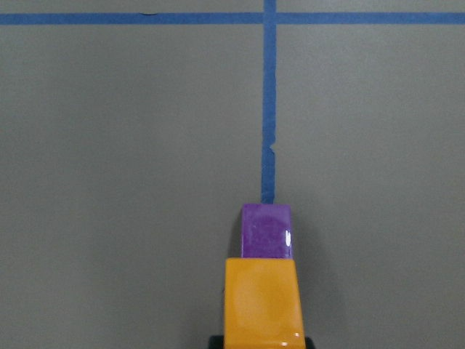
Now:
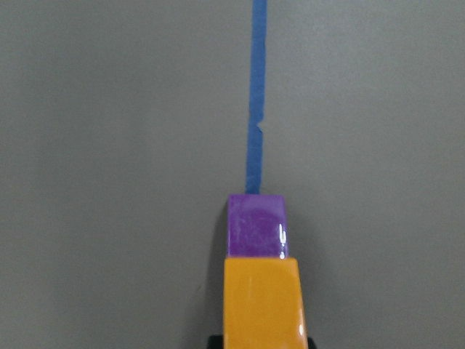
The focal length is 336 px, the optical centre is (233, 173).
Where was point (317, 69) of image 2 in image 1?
[322, 96]
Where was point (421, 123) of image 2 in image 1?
[417, 142]
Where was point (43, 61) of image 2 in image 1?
[85, 95]
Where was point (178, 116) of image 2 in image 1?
[201, 141]
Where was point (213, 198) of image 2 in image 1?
[232, 212]
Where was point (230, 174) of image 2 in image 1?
[247, 190]
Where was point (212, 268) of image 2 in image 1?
hidden
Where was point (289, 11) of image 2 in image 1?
[296, 45]
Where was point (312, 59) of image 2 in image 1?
[317, 87]
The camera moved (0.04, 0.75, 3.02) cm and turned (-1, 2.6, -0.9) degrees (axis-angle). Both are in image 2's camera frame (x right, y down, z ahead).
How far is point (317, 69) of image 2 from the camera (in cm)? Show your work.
Same point in image 1: (322, 96)
Lens distortion: small
Corrected for the turn = (322, 96) rotated by (1, -2.6, 0.9) degrees = (307, 92)
Parallax in y = 92 - 69 = 23 px
Pixels from centre = 92 - 173 = -81 px
Depth = (focal length · move down - pixels from centre · move ahead) / parallax = (336 · 0.75 - (-81) · 3.02) / 23 = (252 - (-244.62)) / 23 = 496.62 / 23 = 21.6 cm
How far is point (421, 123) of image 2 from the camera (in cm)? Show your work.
Same point in image 1: (417, 142)
Lens distortion: small
Corrected for the turn = (417, 142) rotated by (1, -2.6, 0.9) degrees = (398, 140)
Parallax in x = 398 - 421 = -23 px
Pixels from centre = 398 - 233 = 165 px
Depth = (focal length · move right - pixels from centre · move ahead) / parallax = (336 · 0.04 - 165 · 3.02) / (-23) = (13.44 - 498.3) / (-23) = -484.86 / (-23) = 21.1 cm
